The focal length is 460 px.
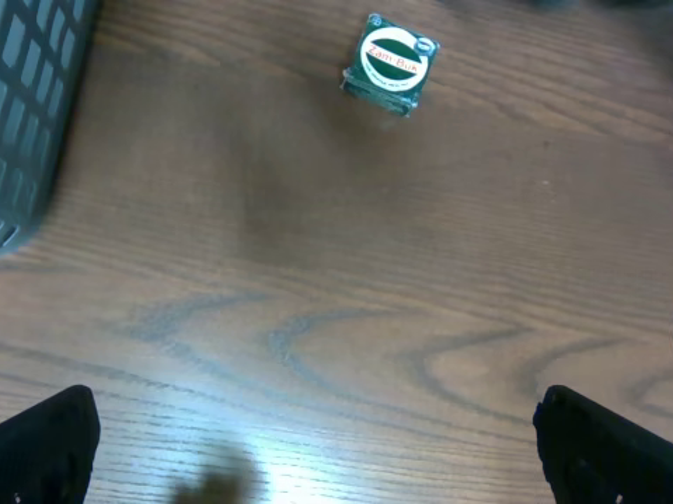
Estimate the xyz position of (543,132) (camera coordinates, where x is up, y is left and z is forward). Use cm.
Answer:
(10.6, -18.2, 41.0)

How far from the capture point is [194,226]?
1.152 ft

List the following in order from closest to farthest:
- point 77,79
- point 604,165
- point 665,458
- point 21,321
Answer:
point 665,458, point 21,321, point 77,79, point 604,165

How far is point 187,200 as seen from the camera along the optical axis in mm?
353

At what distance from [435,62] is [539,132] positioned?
4.34 inches

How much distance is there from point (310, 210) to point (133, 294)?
15.1 cm

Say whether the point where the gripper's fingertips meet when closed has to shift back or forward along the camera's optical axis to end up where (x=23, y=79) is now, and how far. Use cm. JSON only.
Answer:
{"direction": "forward", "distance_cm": 15.5}

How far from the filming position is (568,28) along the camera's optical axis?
429 millimetres

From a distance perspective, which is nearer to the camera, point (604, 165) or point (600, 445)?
point (600, 445)

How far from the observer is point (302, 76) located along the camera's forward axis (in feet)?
1.251

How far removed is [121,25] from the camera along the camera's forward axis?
1.191 feet

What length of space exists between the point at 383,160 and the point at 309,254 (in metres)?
0.101

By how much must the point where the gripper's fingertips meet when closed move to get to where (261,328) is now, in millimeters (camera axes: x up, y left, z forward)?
(-25, 52, 254)

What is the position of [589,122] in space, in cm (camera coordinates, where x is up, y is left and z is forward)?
(11.7, -22.7, 41.9)

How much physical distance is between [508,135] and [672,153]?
0.521ft

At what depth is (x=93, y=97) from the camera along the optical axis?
13.84 inches

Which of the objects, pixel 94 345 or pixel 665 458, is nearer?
pixel 665 458

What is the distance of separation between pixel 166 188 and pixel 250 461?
0.717ft

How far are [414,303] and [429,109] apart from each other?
6.55 inches

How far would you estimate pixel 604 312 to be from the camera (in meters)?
0.396

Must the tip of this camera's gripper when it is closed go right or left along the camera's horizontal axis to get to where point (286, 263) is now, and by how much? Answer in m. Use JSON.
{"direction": "left", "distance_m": 0.034}

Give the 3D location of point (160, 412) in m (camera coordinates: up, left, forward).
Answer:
(-0.119, 0.131, 0.330)

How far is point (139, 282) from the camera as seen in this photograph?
13.35 inches

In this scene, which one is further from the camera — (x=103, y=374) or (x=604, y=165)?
(x=604, y=165)

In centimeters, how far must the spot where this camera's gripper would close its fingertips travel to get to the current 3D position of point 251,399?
26.5

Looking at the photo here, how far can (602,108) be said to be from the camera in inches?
16.63

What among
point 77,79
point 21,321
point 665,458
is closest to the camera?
point 665,458
